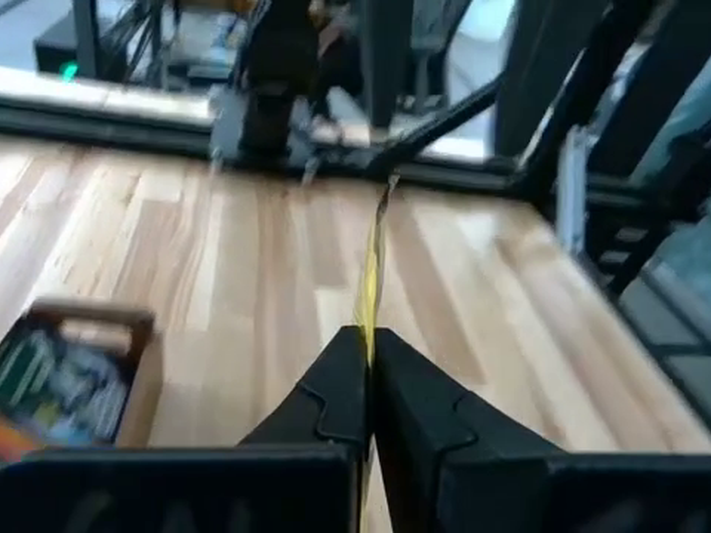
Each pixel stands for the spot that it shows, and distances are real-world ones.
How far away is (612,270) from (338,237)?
1.584 feet

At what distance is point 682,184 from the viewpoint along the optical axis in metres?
0.70

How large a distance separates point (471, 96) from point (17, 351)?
51.3 centimetres

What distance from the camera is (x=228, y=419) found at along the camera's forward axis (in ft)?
1.01

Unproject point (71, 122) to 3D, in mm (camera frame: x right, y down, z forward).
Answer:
(-323, -164, 527)

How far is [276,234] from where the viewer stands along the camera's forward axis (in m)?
0.48

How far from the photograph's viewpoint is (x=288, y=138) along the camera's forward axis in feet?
1.88

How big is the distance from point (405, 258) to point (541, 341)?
0.15 m

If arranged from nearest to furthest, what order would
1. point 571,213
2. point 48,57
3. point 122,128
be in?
point 122,128 < point 571,213 < point 48,57

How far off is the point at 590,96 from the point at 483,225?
7.58 inches

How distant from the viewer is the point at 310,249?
47.4 cm

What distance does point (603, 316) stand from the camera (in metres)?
0.50

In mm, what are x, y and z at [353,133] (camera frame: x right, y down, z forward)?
(-4, -182, 659)

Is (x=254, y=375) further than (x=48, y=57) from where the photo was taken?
No

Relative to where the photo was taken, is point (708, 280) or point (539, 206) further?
point (708, 280)

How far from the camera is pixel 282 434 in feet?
0.20

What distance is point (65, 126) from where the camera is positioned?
0.52 metres

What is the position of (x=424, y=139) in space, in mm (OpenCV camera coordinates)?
(83, -155, 592)

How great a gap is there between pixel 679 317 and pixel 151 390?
2.46 m

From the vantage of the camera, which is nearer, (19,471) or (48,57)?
(19,471)

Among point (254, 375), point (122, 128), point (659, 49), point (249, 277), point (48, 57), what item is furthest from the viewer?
point (659, 49)

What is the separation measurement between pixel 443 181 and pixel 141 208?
367 millimetres

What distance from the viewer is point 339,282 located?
1.459 feet
